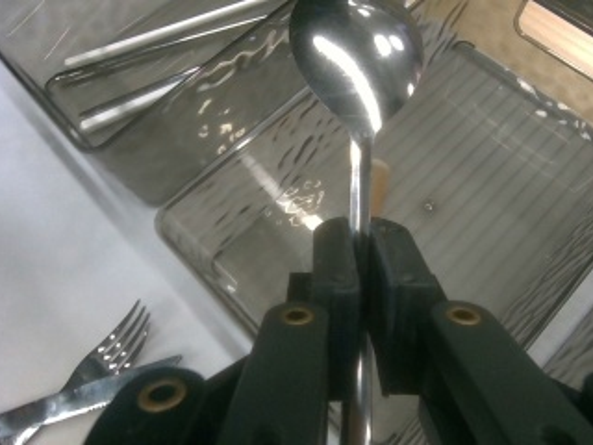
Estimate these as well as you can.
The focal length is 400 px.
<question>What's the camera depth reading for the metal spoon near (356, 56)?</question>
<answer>8.7 centimeters</answer>
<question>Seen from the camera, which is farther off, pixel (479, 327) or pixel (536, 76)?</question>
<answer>Pixel (536, 76)</answer>
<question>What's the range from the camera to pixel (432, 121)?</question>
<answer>28.0 centimeters</answer>
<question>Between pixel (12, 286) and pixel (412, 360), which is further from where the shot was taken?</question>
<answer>Pixel (12, 286)</answer>
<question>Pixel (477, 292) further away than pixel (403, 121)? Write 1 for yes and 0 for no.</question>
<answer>0</answer>
